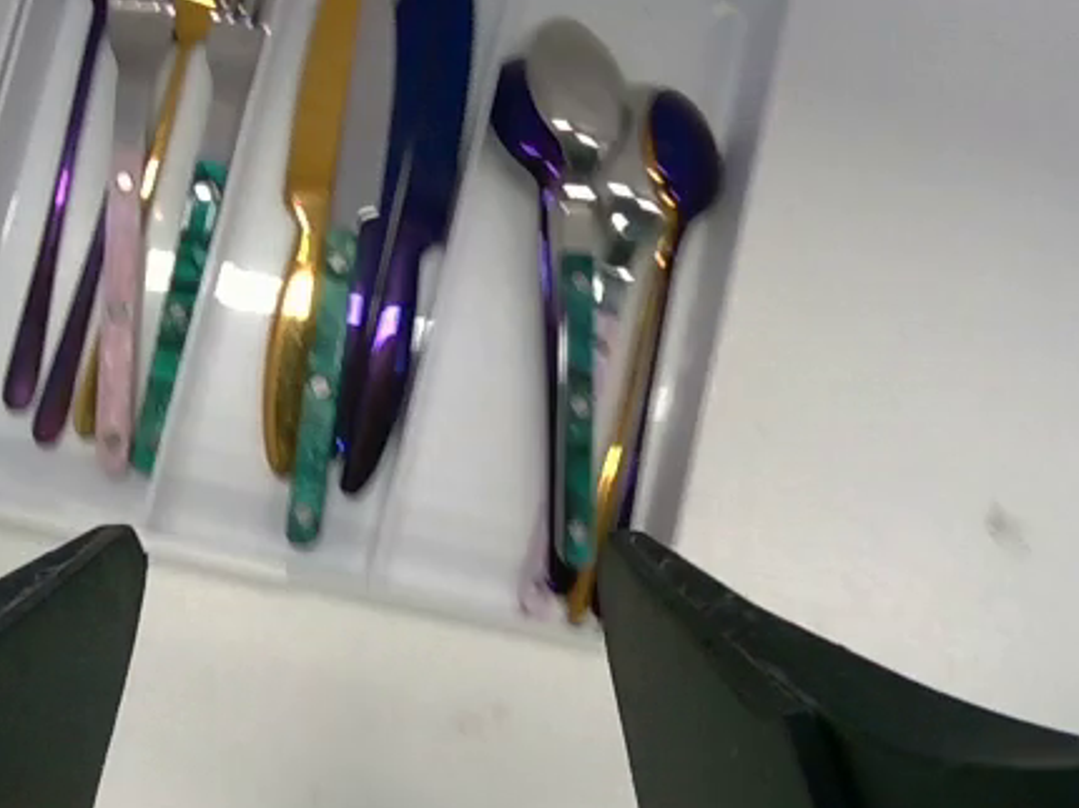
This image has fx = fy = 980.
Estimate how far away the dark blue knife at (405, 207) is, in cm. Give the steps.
Actual span ~ 2.6 cm
Endpoints: (380, 203), (449, 215)
Span in pixels = sqrt((449 - 380)**2 + (215 - 203)**2) = 70 px
Depth = focal length * actual span / span in pixels = 980 * 2.6 / 70 = 36.4 cm
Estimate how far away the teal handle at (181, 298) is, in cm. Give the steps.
Actual span ~ 11.3 cm
Endpoints: (142, 470), (213, 164)
Span in pixels = sqrt((213 - 142)**2 + (470 - 164)**2) = 314 px
Depth = focal length * actual span / span in pixels = 980 * 11.3 / 314 = 35.3 cm
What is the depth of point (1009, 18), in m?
0.409
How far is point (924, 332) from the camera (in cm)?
39.8
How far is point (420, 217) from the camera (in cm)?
35.9
